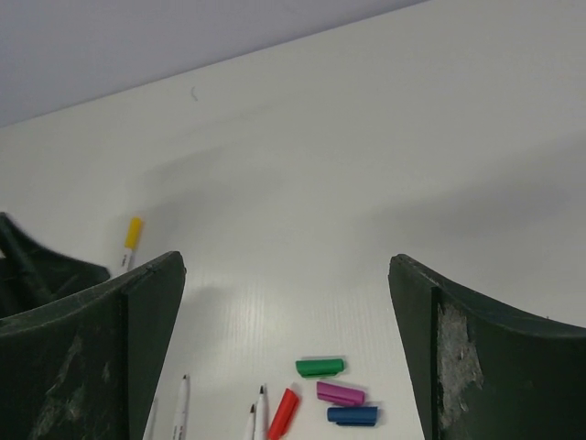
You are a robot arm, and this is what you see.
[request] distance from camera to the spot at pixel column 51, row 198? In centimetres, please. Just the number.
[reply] 54.0
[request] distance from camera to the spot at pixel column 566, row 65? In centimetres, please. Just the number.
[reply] 38.5
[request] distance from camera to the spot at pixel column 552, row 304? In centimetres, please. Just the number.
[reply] 29.1
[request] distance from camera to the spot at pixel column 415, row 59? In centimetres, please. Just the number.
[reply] 45.0
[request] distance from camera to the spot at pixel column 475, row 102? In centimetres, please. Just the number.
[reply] 39.8
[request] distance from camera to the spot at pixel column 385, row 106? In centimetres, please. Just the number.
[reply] 43.1
